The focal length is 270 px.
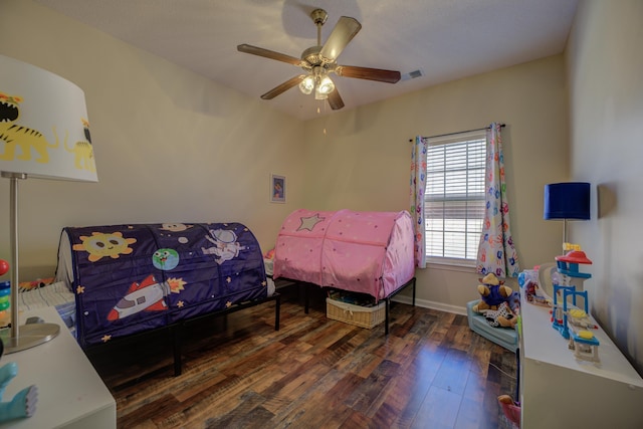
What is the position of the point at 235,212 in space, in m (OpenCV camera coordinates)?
(-1.11, -0.03, 3.52)

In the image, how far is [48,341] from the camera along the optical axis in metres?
0.91

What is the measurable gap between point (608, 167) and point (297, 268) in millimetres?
2525

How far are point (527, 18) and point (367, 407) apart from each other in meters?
3.11

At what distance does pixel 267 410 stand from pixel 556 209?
2138 millimetres

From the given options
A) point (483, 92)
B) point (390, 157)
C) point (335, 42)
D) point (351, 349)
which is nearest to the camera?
point (335, 42)

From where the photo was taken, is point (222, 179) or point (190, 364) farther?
point (222, 179)

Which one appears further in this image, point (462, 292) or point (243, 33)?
point (462, 292)

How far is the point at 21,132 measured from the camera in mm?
745

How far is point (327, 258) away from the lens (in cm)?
287

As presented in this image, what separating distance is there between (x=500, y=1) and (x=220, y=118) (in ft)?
9.47

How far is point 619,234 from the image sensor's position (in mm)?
1255

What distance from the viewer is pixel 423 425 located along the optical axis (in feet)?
4.98

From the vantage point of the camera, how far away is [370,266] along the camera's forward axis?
2584mm

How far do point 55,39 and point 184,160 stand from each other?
1.29 metres

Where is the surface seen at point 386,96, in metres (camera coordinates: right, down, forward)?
(0.88, -1.59, 3.67)

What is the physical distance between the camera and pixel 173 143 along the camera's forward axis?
2883 mm

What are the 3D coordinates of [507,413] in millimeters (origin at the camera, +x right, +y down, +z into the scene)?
(996, 1063, 1450)

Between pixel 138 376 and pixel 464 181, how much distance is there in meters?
3.58

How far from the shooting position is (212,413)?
62.2 inches

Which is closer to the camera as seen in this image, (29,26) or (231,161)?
(29,26)

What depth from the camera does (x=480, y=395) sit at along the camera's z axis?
5.78 feet

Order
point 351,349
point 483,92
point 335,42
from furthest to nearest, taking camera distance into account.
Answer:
point 483,92 → point 351,349 → point 335,42
